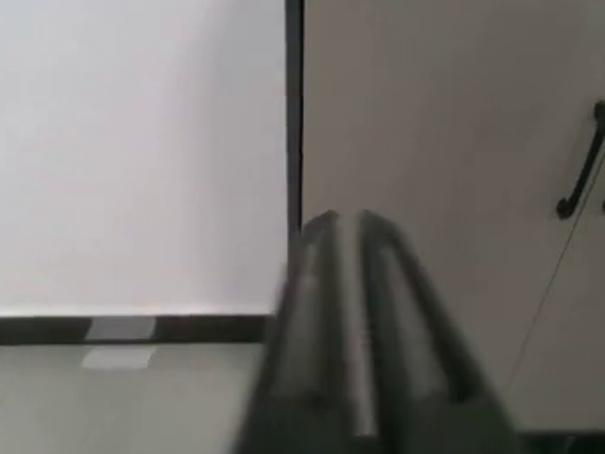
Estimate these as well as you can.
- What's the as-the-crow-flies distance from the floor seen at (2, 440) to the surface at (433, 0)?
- Around 804 millimetres.
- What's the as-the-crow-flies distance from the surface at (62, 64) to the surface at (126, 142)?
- Around 103 millimetres.
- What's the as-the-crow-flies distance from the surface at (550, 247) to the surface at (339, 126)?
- Around 194 millimetres.
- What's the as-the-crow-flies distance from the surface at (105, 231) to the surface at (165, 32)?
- Around 277 millimetres.
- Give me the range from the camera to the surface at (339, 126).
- That's 344 millimetres.
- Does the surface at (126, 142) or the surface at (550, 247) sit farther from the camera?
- The surface at (126, 142) is more distant.
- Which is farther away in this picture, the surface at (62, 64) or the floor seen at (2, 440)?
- Looks like the floor seen at (2, 440).
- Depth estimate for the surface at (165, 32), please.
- About 567 millimetres.
